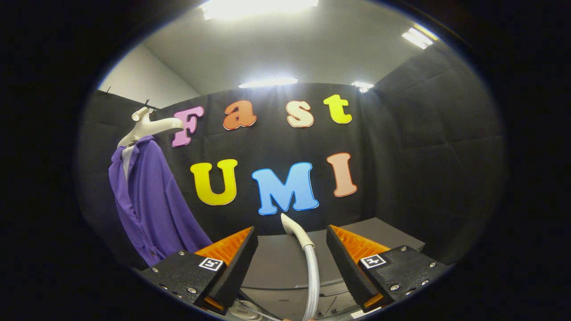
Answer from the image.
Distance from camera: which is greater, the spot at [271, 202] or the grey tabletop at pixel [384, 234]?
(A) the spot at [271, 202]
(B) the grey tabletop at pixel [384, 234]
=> A
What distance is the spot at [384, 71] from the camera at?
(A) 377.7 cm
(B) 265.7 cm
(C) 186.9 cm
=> C
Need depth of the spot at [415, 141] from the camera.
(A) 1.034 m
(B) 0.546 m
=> B
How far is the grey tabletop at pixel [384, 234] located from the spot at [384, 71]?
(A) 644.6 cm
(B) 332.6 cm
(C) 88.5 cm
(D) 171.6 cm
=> B
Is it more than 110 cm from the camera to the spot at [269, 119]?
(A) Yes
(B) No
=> B
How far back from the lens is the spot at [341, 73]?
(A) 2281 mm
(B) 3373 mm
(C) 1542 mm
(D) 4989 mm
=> A
